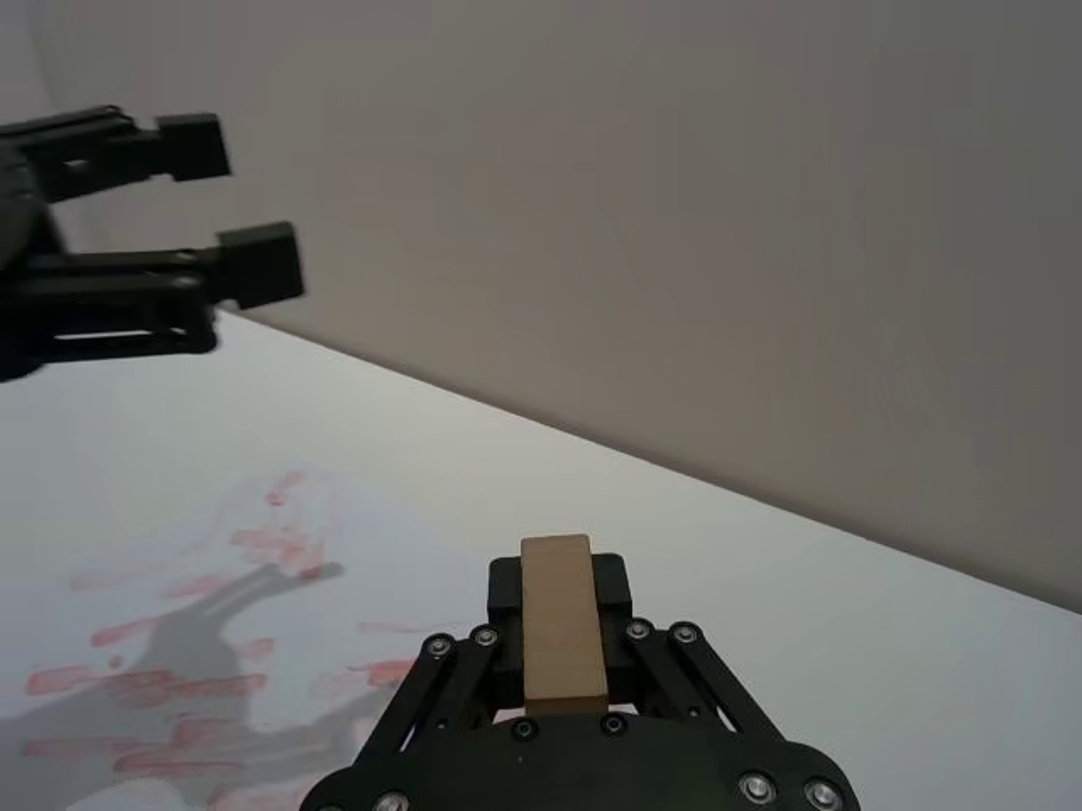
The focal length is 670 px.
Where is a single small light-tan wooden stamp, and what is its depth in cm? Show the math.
Position in the image: (562, 625)
Endpoints: (523, 626), (599, 622)
Span in pixels = √((599 - 523)² + (626 - 622)²) = 76 px
Real span ≈ 1.6 cm
Distance = focal length × real span / span in pixels = 670 × 1.6 / 76 = 14.1 cm
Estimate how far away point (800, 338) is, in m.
0.35
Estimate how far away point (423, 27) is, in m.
0.39
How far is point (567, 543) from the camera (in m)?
0.16
